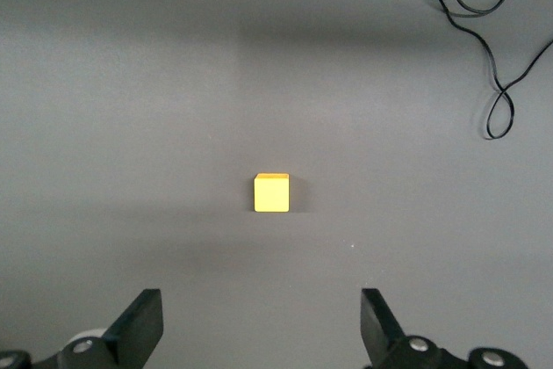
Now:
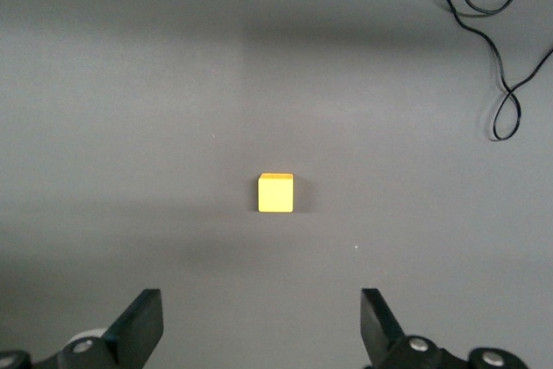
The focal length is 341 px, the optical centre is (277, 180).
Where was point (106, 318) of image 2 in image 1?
[106, 318]
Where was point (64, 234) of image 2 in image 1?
[62, 235]
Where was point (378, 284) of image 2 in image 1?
[375, 283]
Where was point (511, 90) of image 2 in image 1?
[504, 88]
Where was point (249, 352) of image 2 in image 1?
[247, 352]
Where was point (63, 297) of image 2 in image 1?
[61, 298]
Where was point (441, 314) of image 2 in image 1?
[438, 312]
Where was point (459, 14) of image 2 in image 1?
[452, 14]
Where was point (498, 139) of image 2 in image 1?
[491, 137]
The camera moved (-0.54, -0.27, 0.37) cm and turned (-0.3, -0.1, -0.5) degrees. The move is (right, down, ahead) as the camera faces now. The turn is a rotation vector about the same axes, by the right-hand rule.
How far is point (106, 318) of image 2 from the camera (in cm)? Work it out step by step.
In image 1: (106, 318)
Lens distortion: small
Corrected for the turn = (106, 318) rotated by (0.3, 0.1, 0.5) degrees = (106, 314)
Disparity in y = 314 - 318 = -4 px, too small to triangulate
Depth by eye ~ 59.5 cm
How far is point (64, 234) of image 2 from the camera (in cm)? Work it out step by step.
In image 1: (62, 235)
Lens distortion: small
Corrected for the turn = (62, 235) rotated by (0.3, 0.1, 0.5) degrees = (63, 231)
Disparity in y = 231 - 234 = -3 px, too small to triangulate
Depth by eye ~ 57.2 cm
